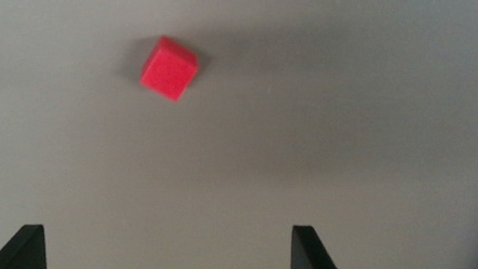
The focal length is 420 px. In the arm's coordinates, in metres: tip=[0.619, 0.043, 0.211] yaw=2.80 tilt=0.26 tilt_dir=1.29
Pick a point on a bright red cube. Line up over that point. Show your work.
Bright red cube: pixel (168, 70)
Going straight down, the gripper lands at: (178, 90)
Error right in the image ~ -0.007 m
Error up in the image ~ 0.018 m
Image right, in the arm's axes = (cos(yaw), sin(yaw)) = (cos(2.80), sin(2.80)) = (-0.942, 0.335)
Image up, in the arm's axes = (-sin(yaw), cos(yaw)) = (-0.335, -0.942)
Move = error right * image right + error up * image up = -0.007 * (-0.942, 0.335) + 0.018 * (-0.335, -0.942) = (0.001, -0.019) m
Target = tip + move = (0.619, 0.043) + (0.001, -0.019) = (0.620, 0.024) m
Distance to move = sqrt(0.001**2 + (-0.019)**2) = 0.019 m
Lined up already (within 0.02 m)? 0.019 < 0.02, so yes
